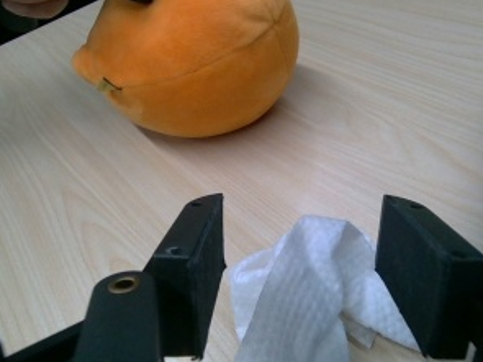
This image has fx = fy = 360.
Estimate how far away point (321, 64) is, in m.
0.301
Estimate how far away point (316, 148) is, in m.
0.238
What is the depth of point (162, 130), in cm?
24.4
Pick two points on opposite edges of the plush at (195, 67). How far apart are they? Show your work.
True size: about 14.8 cm
Endpoints: (74, 67), (293, 67)
Apparent size = 293 - 74 = 219 px
